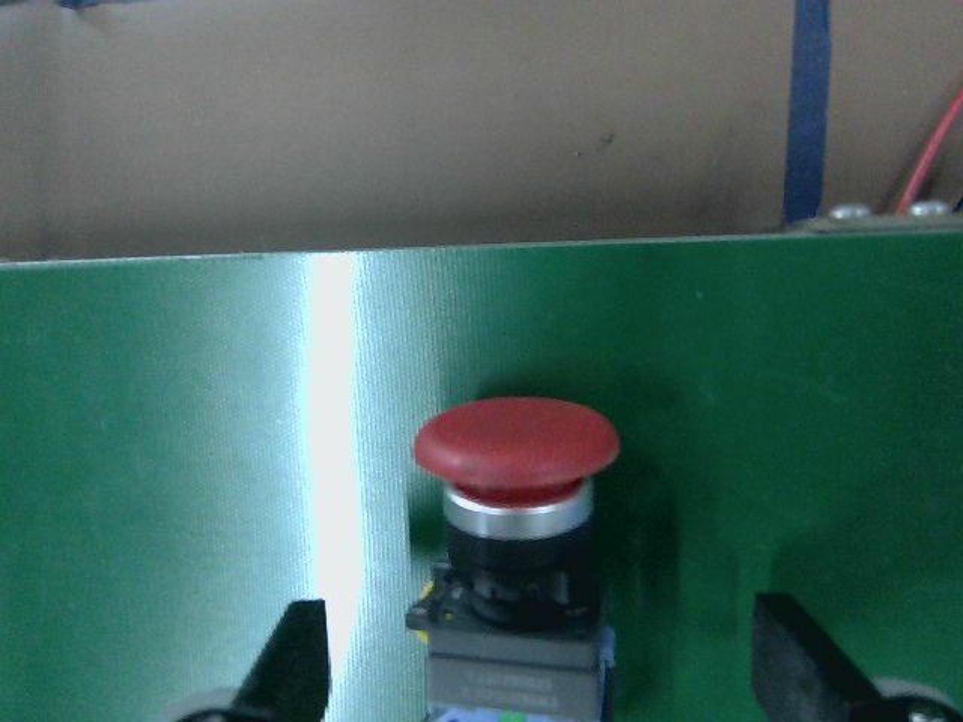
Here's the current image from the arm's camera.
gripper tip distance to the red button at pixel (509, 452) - 5 centimeters
